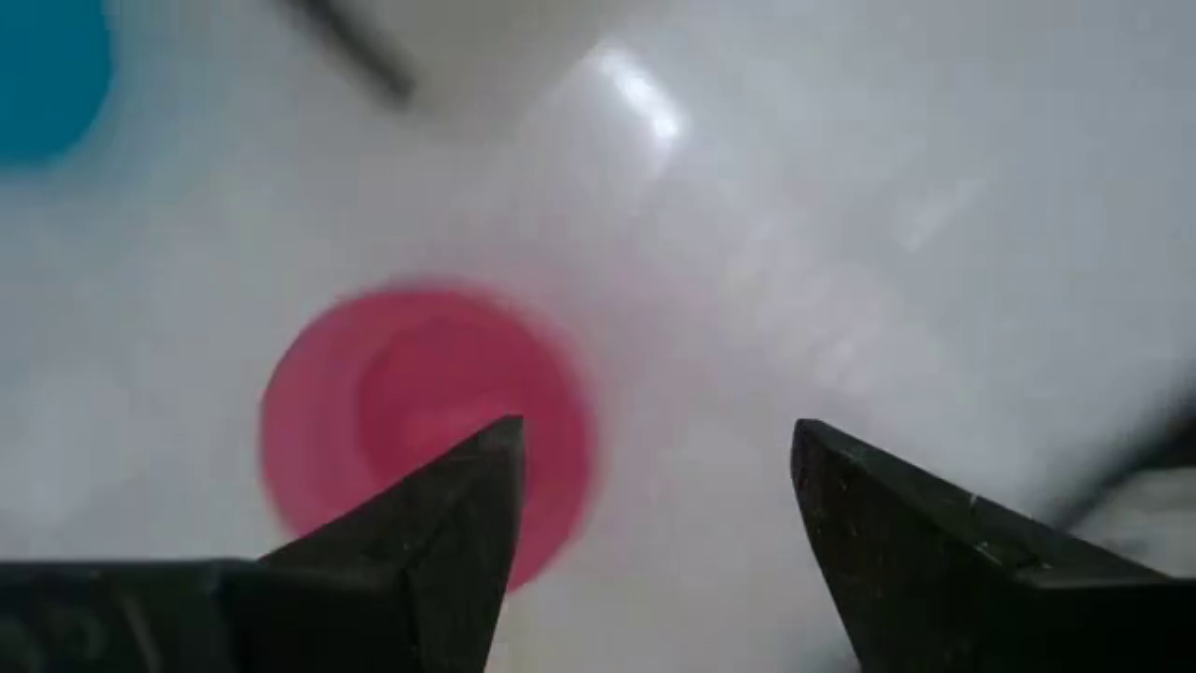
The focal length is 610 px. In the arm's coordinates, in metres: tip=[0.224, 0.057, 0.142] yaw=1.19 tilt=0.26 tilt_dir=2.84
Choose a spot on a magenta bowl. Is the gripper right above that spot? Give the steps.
Magenta bowl: pixel (421, 421)
Where the gripper would land: (638, 353)
Error right in the picture: about -0.090 m
Error up in the picture: about -0.028 m
Picture right, in the arm's axes = (cos(yaw), sin(yaw)) = (cos(1.19), sin(1.19)) = (0.372, 0.928)
Picture up, in the arm's axes = (-sin(yaw), cos(yaw)) = (-0.928, 0.372)
Move = error right * picture right + error up * picture up = -0.090 * (0.372, 0.928) + (-0.028) * (-0.928, 0.372) = (-0.007, -0.094) m
New position = tip + move = (0.224, 0.057) + (-0.007, -0.094) = (0.217, -0.037) m
Length of the move = sqrt((-0.007)^2 + (-0.094)^2) = 0.094 m
Lined up (within 0.02 m)? 0.094 >= 0.02, so no
